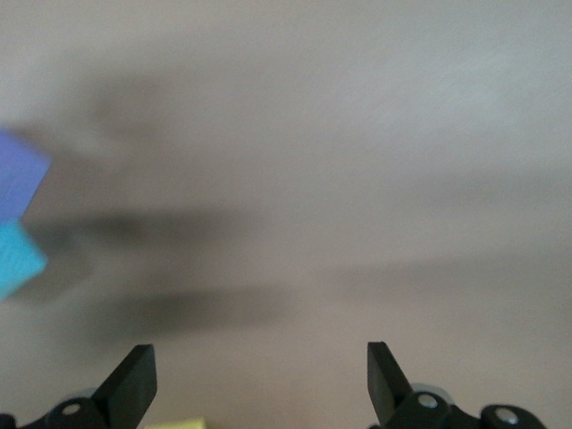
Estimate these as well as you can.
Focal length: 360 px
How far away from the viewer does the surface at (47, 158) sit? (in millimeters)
Around 315 mm.
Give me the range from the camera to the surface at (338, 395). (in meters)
0.345 m from the camera.
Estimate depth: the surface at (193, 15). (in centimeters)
The depth is 29.4 cm.
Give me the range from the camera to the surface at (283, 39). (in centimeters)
That's 29.6 cm.
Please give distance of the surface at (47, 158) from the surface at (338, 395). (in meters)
~0.344 m
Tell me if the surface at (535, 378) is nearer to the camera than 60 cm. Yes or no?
Yes
